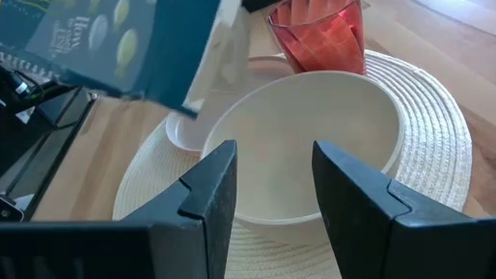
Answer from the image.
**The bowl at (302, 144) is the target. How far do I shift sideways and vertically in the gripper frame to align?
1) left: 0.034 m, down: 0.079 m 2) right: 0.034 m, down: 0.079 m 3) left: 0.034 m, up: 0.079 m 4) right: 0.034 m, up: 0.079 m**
2) right: 0.034 m, down: 0.079 m

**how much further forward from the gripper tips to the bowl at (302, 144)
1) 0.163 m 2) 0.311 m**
1) 0.163 m

